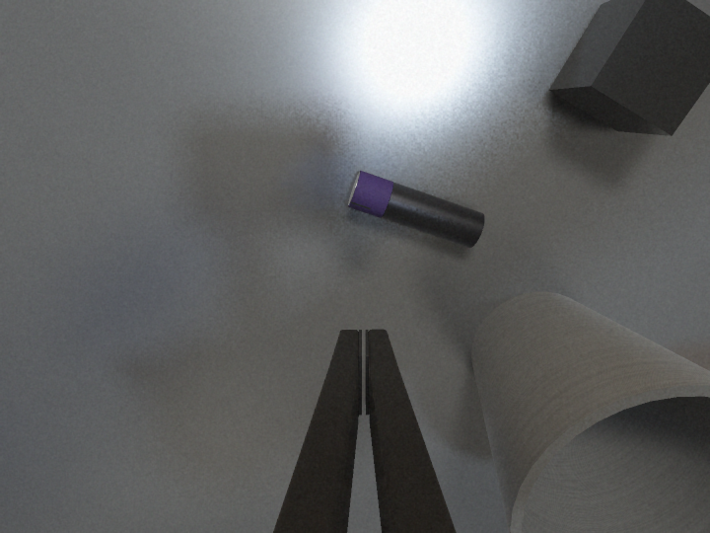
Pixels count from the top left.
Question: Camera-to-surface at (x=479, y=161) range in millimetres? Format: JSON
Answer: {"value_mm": 179}

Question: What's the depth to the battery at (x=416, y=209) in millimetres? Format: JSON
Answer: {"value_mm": 171}

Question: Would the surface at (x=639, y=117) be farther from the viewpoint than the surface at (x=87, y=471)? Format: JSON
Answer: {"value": false}

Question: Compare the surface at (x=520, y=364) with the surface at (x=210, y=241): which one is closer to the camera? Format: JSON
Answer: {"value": "surface at (x=520, y=364)"}

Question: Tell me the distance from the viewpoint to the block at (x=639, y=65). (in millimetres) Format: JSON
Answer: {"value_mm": 140}

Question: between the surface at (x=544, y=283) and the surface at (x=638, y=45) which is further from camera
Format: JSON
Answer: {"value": "surface at (x=544, y=283)"}

